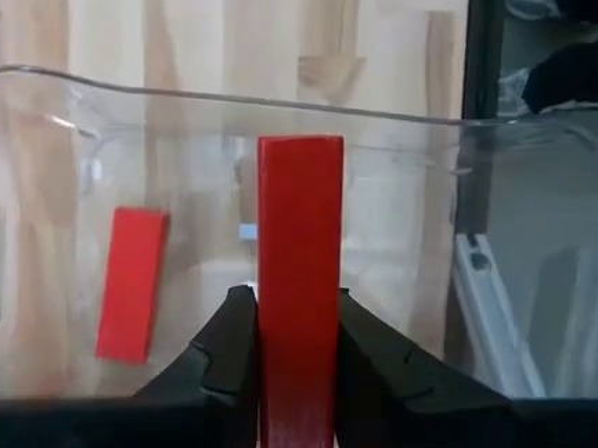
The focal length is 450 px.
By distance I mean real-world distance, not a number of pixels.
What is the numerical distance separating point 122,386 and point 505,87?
0.979ft

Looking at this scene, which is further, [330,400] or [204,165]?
[204,165]

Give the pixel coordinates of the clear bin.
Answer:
(28, 103)

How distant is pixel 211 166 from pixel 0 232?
0.136 metres

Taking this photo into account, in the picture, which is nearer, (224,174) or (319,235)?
(319,235)

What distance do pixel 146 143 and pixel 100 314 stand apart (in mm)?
111

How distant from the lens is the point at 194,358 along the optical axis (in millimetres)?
68

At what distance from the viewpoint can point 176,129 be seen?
10.25 inches

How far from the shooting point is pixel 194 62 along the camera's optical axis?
0.257m

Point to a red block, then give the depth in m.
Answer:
[299,295], 0.084 m

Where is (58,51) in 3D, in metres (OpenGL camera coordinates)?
(-0.140, 0.101, -0.248)

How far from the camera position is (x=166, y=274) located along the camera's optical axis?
0.269 m

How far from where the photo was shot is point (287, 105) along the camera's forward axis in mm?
266

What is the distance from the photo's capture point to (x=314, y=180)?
0.268ft

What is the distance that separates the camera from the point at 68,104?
0.252 metres

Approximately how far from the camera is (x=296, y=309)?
84 millimetres

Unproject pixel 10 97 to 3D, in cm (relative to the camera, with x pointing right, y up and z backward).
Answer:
(-17.0, 7.5, -24.7)

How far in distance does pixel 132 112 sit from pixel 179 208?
0.206ft

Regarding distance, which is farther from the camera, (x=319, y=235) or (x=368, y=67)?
(x=368, y=67)
